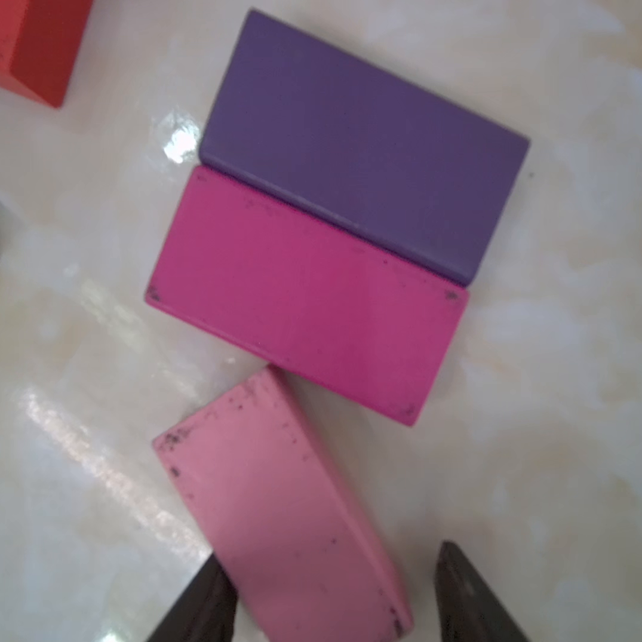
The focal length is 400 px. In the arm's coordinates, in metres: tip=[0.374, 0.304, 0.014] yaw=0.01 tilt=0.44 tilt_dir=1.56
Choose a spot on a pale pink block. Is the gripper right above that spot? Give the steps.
Pale pink block: at (278, 515)
Where the gripper would land: (338, 572)
Offset right in the picture ≈ -0.013 m
Offset up in the picture ≈ 0.018 m
Picture right, in the arm's axes = (cos(yaw), sin(yaw)) = (cos(0.01), sin(0.01)) = (1.000, 0.010)
Picture up, in the arm's axes = (-sin(yaw), cos(yaw)) = (-0.010, 1.000)
Move = offset right × picture right + offset up × picture up = -0.013 × (1.000, 0.010) + 0.018 × (-0.010, 1.000) = (-0.013, 0.018) m
Goal = tip + move = (0.374, 0.304) + (-0.013, 0.018) = (0.361, 0.322) m
Length of the move = √((-0.013)² + 0.018²) = 0.022 m
Lined up (within 0.02 m)? 0.022 ≥ 0.02, so no
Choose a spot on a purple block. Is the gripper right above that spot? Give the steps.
Purple block: at (365, 143)
Where the gripper would land: (338, 572)
Offset right in the picture ≈ 0.005 m
Offset up in the picture ≈ 0.088 m
Picture right, in the arm's axes = (cos(yaw), sin(yaw)) = (cos(0.01), sin(0.01)) = (1.000, 0.010)
Picture up, in the arm's axes = (-sin(yaw), cos(yaw)) = (-0.010, 1.000)
Move = offset right × picture right + offset up × picture up = 0.005 × (1.000, 0.010) + 0.088 × (-0.010, 1.000) = (0.004, 0.088) m
Goal = tip + move = (0.374, 0.304) + (0.004, 0.088) = (0.378, 0.392) m
Length of the move = √(0.004² + 0.088²) = 0.088 m
Lined up (within 0.02 m)? 0.088 ≥ 0.02, so no
